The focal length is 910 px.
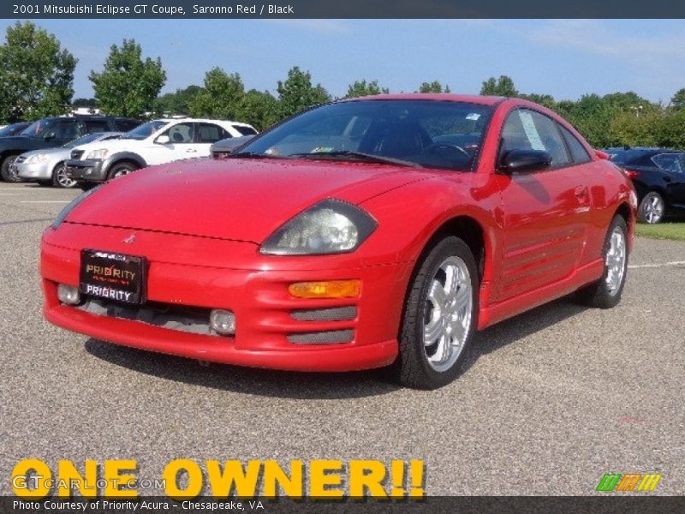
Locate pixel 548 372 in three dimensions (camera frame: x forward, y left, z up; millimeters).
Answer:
(4484, -1019, -570)

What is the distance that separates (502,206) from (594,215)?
146 centimetres

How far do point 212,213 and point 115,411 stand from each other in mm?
893

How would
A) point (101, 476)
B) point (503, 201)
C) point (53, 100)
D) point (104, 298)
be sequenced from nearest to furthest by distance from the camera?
point (101, 476), point (104, 298), point (503, 201), point (53, 100)

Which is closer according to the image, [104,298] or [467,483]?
[467,483]

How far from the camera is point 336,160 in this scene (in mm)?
4559

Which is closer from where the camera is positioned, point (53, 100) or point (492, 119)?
point (492, 119)

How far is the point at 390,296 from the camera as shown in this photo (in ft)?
12.2

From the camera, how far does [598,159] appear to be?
6176 mm

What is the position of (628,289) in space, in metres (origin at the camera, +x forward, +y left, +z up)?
(7.27, -2.30, -0.26)

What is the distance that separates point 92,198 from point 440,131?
1.81m

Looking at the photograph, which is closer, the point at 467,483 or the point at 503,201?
the point at 467,483

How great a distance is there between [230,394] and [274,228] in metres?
0.74

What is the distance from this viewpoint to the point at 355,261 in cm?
358

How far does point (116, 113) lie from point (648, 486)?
4348 cm

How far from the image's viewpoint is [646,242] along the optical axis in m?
11.9

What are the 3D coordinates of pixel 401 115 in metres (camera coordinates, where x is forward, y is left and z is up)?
(4.95, -0.32, 0.77)

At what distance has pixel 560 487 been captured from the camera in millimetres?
2984

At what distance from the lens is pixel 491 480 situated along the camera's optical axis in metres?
3.02

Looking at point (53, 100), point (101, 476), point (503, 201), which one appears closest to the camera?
point (101, 476)

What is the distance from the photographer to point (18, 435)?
10.6 ft

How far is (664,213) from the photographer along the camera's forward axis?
15.9 meters

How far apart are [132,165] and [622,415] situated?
44.7ft
